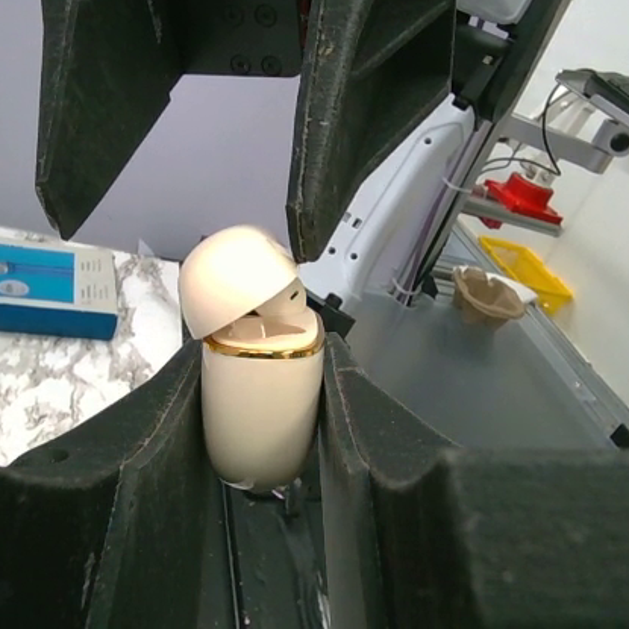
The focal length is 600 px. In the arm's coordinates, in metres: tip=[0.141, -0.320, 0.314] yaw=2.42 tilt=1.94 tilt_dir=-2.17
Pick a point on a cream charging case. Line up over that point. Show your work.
Cream charging case: at (243, 291)
Where the gripper would land: (266, 347)
Gap right in the picture: about -0.012 m
Gap up in the picture: about -0.021 m, ignoring height (the point only appears above the landing spot because of the viewpoint)
Picture right, in the arm's axes = (cos(yaw), sin(yaw)) = (cos(2.42), sin(2.42)) = (-0.751, 0.661)
Picture up, in the arm's axes = (-sin(yaw), cos(yaw)) = (-0.661, -0.751)
Move = gap right * picture right + gap up * picture up = -0.012 * (-0.751, 0.661) + (-0.021) * (-0.661, -0.751) = (0.023, 0.008) m
New position = tip + move = (0.141, -0.320) + (0.023, 0.008) = (0.164, -0.312) m
Length of the move = sqrt(0.023^2 + 0.008^2) = 0.024 m
Lined up already (within 0.02 m)? 0.024 >= 0.02, so no
